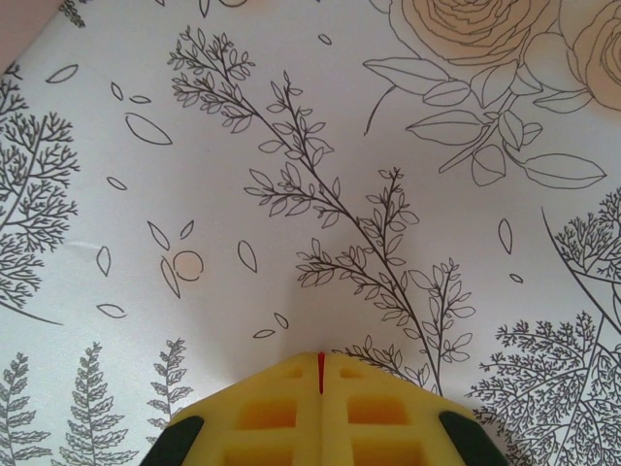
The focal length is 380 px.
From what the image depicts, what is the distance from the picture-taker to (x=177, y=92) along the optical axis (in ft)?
0.274

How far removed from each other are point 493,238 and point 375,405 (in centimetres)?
5.0

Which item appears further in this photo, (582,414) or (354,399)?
(582,414)

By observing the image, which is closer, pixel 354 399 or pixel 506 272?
pixel 354 399

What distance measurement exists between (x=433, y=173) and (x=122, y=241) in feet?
0.245

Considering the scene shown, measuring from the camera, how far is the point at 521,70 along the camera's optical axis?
8.6 cm

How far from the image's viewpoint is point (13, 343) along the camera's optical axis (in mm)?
90

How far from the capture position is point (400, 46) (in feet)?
0.276

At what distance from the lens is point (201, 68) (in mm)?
83

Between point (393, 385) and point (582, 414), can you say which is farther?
point (582, 414)

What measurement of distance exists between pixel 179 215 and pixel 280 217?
0.93 inches

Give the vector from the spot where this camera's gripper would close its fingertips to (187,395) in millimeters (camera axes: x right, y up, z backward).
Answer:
(-34, -6, -1)

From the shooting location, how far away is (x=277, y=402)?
0.071 m

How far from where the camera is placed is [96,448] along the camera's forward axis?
0.095 metres

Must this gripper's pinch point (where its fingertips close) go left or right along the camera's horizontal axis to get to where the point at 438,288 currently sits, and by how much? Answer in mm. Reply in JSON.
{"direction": "right", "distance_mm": 29}

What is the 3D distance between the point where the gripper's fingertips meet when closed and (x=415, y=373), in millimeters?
25

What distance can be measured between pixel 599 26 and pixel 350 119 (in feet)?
0.199

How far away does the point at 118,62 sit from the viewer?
0.082 metres

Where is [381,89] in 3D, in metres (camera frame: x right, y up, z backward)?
(0.015, 0.033, -0.085)

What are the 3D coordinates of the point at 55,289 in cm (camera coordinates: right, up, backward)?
(-6.1, -1.3, -8.9)

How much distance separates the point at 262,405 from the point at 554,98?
94 mm

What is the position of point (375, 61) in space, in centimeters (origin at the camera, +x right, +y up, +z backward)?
(1.4, 3.9, -8.4)

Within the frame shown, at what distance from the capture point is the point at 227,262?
90 mm

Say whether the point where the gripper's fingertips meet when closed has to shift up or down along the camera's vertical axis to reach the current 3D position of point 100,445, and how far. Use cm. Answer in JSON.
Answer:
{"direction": "down", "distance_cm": 2.0}

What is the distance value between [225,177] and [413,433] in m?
0.064
